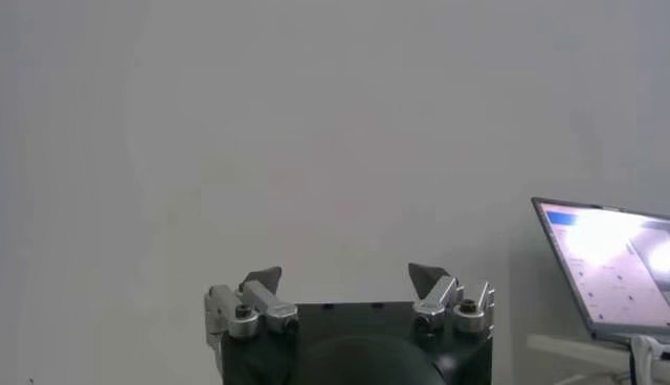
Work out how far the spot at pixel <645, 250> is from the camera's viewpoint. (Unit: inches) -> The camera is 25.2 in from the spot at pixel <645, 250>.
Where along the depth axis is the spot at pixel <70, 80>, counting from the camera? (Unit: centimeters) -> 49.8 cm.
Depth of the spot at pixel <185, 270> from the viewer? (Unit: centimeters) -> 52.3 cm or so.
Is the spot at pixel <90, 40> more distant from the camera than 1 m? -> No
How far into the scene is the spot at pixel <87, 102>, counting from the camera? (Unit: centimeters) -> 50.2 cm or so.
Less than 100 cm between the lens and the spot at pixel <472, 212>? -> Yes
